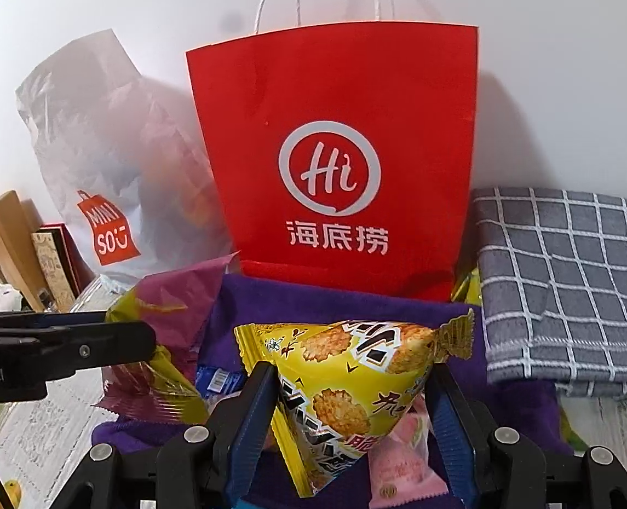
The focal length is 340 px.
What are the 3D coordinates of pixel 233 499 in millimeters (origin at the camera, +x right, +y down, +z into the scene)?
(-21, 57, 62)

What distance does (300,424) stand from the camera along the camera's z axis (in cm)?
10.2

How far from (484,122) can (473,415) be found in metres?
0.340

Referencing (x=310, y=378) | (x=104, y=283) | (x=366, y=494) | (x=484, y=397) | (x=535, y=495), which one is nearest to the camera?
(x=535, y=495)

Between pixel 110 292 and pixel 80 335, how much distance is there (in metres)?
0.379

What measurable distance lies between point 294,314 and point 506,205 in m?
0.259

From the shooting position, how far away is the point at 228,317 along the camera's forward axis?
0.344 m

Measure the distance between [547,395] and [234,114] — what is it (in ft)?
1.108

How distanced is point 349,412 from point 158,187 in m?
0.299

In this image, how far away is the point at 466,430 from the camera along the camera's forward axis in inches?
2.73

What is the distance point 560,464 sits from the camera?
5.4cm

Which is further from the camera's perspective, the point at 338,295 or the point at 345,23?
the point at 338,295

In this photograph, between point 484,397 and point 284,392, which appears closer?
point 284,392

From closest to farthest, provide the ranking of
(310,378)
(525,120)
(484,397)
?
1. (310,378)
2. (484,397)
3. (525,120)

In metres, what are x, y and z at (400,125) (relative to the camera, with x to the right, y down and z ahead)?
(0.060, -0.095, 0.226)

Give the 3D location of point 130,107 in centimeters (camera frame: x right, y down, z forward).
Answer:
(-18.5, -14.8, 27.7)

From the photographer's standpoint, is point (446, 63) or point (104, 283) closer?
point (446, 63)

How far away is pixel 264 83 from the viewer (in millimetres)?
235

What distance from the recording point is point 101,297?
1.390 feet

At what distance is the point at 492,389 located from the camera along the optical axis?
235 mm

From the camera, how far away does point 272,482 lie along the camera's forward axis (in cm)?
20.4

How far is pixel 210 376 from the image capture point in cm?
27.9

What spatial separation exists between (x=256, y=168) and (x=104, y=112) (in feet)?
0.542
